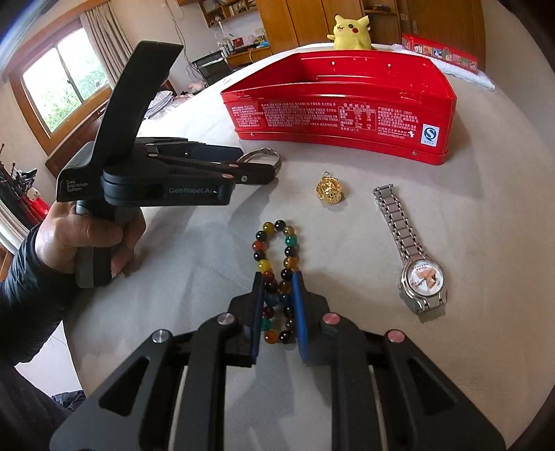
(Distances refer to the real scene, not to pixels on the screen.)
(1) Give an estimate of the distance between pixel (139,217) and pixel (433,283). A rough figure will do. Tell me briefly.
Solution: Best guess: 213 mm.
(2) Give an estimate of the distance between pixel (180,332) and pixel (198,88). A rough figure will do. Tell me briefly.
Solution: Best guess: 2931 mm.
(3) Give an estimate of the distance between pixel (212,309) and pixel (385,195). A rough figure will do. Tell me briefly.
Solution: Best guess: 146 mm.
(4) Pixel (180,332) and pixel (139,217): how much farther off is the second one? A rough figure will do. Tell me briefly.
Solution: Around 28 mm, I think.
